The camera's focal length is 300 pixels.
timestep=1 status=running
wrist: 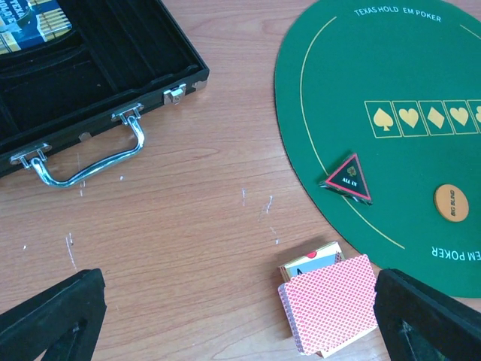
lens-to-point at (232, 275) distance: 0.296 m
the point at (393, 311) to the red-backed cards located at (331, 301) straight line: 0.209 m
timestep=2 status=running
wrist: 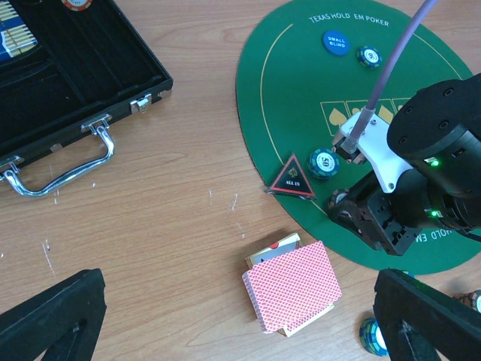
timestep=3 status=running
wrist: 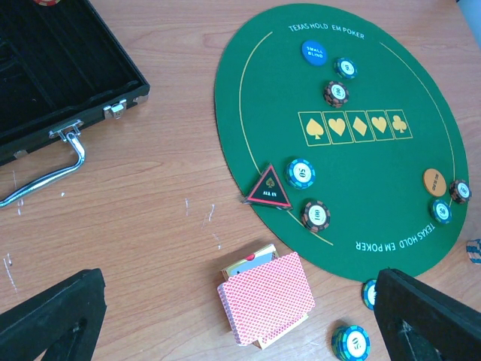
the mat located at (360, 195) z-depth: 0.433 m
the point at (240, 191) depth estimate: 0.371 m
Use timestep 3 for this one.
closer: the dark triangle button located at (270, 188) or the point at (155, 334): the point at (155, 334)
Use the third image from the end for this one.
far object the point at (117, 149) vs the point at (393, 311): the point at (117, 149)
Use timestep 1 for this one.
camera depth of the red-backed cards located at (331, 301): 0.274 m
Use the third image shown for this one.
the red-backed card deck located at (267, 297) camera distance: 0.308 m
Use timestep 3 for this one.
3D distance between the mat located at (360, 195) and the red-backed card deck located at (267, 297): 0.221 m
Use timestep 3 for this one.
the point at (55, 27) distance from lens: 0.329 m
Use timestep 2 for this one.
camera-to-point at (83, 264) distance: 0.294 m
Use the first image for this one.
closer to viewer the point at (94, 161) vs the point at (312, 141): the point at (94, 161)
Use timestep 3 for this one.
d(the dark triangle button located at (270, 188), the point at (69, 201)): 0.227 m
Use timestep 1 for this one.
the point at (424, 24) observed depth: 0.473 m
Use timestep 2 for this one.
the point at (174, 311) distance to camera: 0.303 m
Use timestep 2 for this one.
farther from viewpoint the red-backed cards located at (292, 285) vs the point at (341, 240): the point at (341, 240)
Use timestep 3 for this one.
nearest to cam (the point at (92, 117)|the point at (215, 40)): the point at (92, 117)
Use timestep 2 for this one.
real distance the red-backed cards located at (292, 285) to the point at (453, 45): 0.579 m
